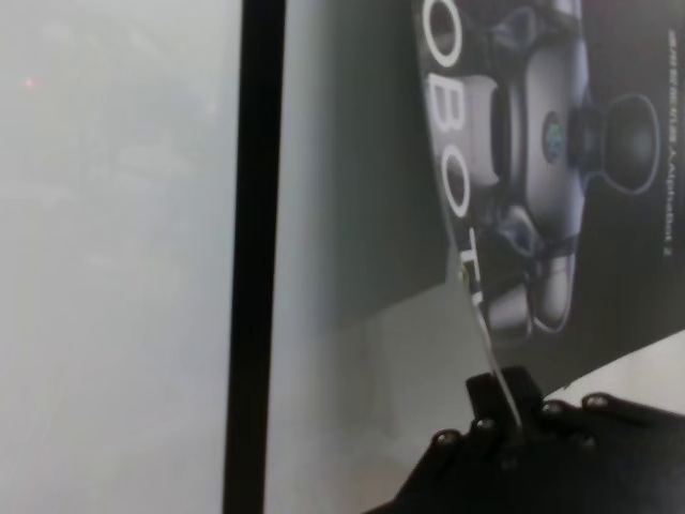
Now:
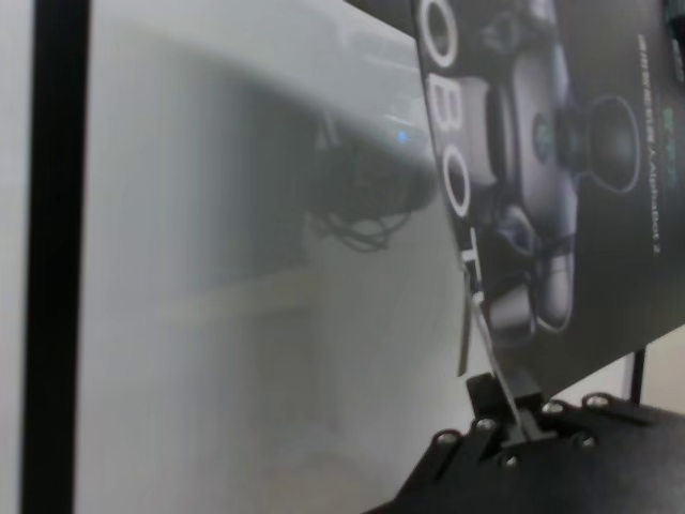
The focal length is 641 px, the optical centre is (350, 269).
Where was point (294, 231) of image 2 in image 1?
[440, 265]
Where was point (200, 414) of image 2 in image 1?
[360, 448]
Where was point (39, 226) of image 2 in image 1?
[241, 270]
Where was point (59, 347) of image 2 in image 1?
[253, 385]
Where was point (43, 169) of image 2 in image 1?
[246, 216]
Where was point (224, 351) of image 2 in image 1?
[380, 385]
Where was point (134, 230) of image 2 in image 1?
[313, 270]
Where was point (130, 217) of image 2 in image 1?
[310, 258]
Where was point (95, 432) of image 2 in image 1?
[277, 466]
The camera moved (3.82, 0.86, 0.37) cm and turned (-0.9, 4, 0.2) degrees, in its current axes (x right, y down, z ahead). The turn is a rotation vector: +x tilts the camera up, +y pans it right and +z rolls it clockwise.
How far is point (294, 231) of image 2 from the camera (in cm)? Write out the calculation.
Match in image 1: (440, 265)
Lens distortion: small
Corrected for the turn = (440, 265) rotated by (0.9, -4, -0.2) degrees = (395, 255)
Parallax in x = 395 − 294 = 101 px
Pixels from centre = 395 − 350 = 45 px
Depth = (focal length × move right − pixels from centre × move ahead) / parallax = (641 × 3.82 − 45 × 0.37) / 101 = (2448.62 − 16.65) / 101 = 2431.97 / 101 = 24.1 cm
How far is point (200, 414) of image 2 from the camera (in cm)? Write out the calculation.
Match in image 1: (360, 448)
Lens distortion: small
Corrected for the turn = (360, 448) rotated by (0.9, -4, -0.2) degrees = (316, 437)
Parallax in x = 316 − 200 = 116 px
Pixels from centre = 316 − 350 = -34 px
Depth = (focal length × move right − pixels from centre × move ahead) / parallax = (641 × 3.82 − (-34) × 0.37) / 116 = (2448.62 − (-12.58)) / 116 = 2461.2 / 116 = 21.2 cm
